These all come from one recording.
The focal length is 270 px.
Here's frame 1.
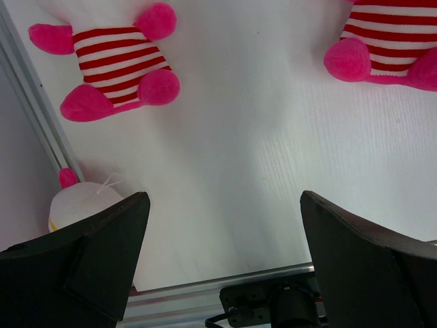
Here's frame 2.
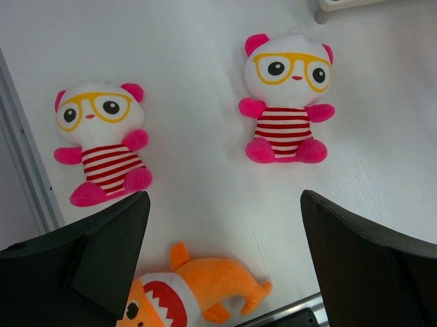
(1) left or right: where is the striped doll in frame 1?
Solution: left
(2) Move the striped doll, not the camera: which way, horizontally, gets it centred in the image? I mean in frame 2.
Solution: left
